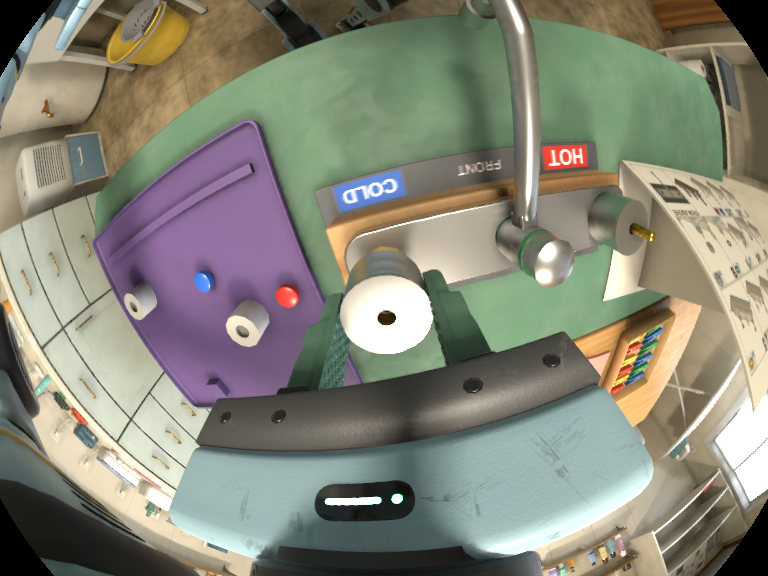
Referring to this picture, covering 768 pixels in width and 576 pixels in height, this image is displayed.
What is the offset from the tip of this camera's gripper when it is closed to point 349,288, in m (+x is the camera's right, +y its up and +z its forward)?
(-0.018, 0.005, -0.025)

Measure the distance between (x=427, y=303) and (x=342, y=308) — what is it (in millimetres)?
42

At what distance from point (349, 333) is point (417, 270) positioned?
2.01 inches

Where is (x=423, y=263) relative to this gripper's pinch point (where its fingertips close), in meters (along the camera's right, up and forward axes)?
(0.028, 0.023, 0.040)

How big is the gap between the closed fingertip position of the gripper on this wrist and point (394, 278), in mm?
32

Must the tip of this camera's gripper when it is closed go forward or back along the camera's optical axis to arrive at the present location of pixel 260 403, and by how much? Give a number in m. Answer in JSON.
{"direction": "back", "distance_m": 0.086}

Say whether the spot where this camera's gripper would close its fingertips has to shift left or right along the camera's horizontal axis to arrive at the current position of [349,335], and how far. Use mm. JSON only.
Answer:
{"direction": "left", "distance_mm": 19}

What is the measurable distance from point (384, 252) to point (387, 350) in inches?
2.16

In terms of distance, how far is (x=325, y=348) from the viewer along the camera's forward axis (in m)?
0.106

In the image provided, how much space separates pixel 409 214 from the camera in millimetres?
191

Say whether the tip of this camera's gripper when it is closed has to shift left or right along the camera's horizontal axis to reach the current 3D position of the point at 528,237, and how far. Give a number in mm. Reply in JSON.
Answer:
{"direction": "right", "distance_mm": 87}

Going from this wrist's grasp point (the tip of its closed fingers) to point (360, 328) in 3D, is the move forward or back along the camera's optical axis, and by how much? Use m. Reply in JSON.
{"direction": "back", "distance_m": 0.018}

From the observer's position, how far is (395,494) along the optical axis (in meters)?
0.036

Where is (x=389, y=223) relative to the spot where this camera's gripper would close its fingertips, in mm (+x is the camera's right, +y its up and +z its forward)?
(3, 51, 33)

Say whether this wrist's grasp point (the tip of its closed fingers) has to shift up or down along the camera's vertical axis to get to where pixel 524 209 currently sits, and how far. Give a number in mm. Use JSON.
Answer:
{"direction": "up", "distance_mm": 54}

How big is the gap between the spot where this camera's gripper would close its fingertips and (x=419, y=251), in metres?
0.053

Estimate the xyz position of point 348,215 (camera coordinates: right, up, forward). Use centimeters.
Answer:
(-3.1, 6.3, 22.2)

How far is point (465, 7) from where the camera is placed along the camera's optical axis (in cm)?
8.3

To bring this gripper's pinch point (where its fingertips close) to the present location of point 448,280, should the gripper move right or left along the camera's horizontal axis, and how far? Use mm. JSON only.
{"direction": "right", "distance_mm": 48}

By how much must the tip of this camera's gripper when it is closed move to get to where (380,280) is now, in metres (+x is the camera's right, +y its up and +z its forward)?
(-0.003, 0.008, -0.030)
